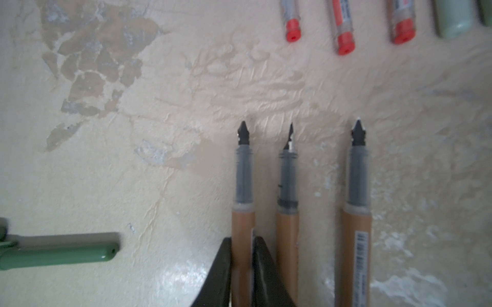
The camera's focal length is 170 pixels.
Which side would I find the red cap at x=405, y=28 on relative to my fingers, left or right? right
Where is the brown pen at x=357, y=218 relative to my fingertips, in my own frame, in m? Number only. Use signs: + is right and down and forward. [0.055, -0.024, -0.002]
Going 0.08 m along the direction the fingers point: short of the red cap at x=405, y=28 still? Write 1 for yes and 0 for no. 0
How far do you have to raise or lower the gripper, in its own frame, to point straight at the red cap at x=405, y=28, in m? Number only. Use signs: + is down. -0.100
